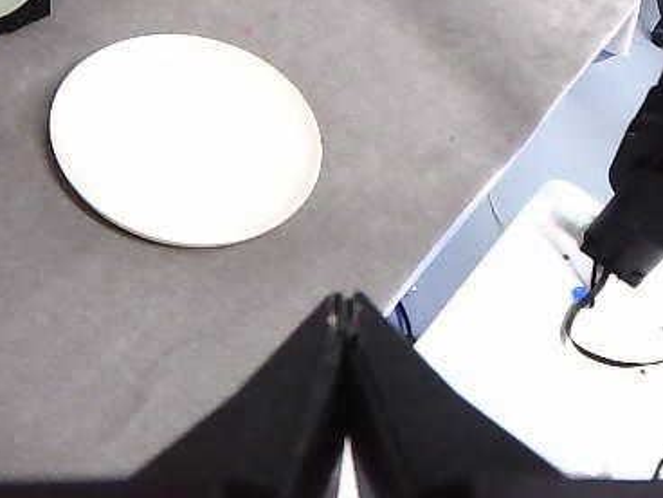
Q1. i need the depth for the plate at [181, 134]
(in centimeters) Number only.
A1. 62.6

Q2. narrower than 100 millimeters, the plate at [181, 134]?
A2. No.

